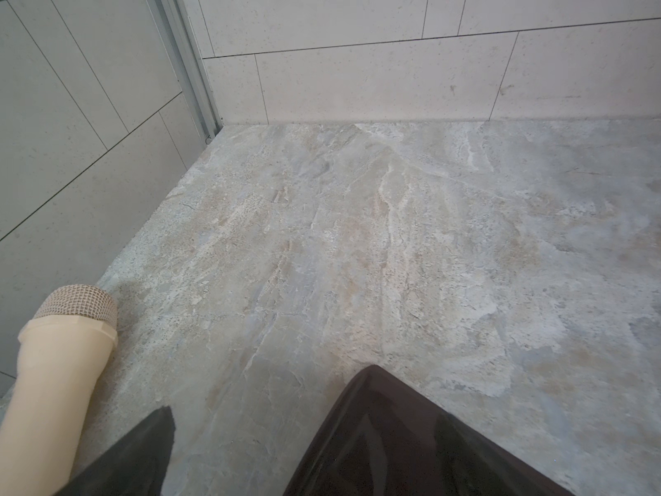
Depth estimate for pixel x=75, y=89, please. 25.7 centimeters
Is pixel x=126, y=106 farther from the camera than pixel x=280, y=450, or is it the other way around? Pixel x=126, y=106
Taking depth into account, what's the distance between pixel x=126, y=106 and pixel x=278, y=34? 20.2 centimeters
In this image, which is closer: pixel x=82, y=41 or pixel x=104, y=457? Pixel x=104, y=457
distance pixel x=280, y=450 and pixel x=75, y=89 35.3 centimeters
